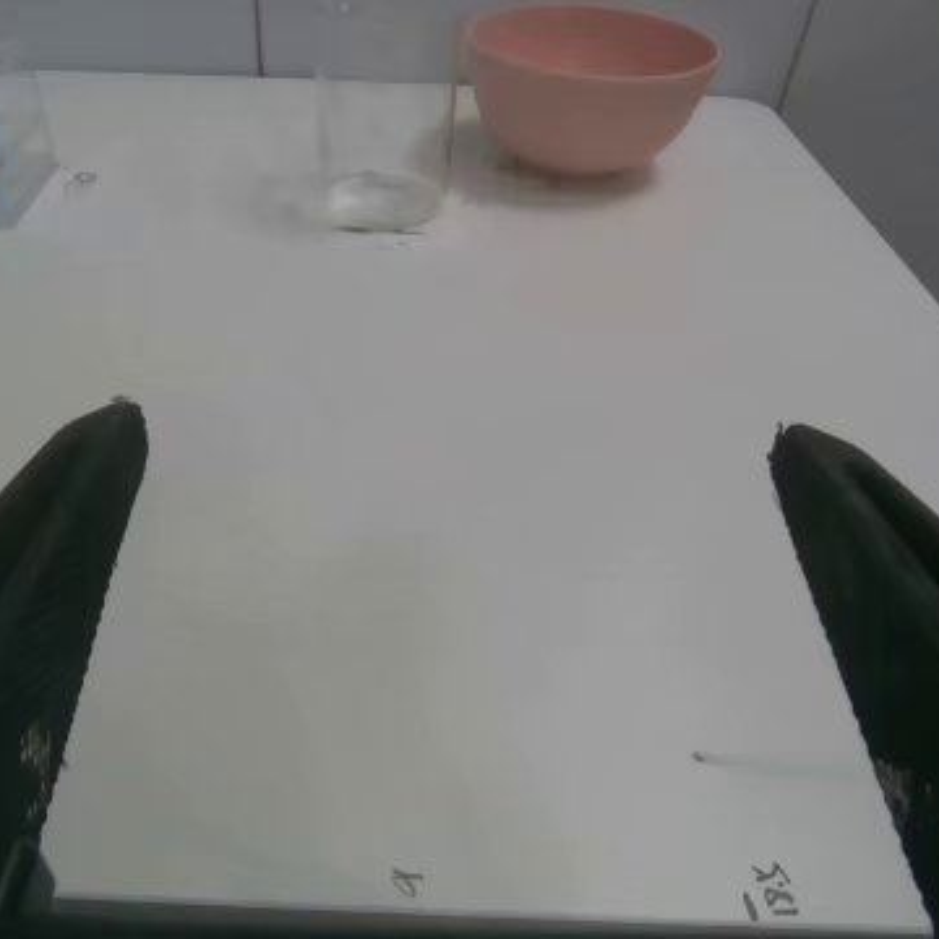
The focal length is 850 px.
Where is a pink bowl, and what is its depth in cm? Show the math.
Pixel: (582, 100)
Edges: (476, 89), (702, 89)
Size in pixels = 702 - 476 = 226 px
Real size ≈ 12.5 cm
Distance = focal length × real size / size in pixels = 850 × 12.5 / 226 = 47.0 cm
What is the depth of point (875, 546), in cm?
9.6
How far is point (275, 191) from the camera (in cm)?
49.9
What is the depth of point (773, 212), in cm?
50.1
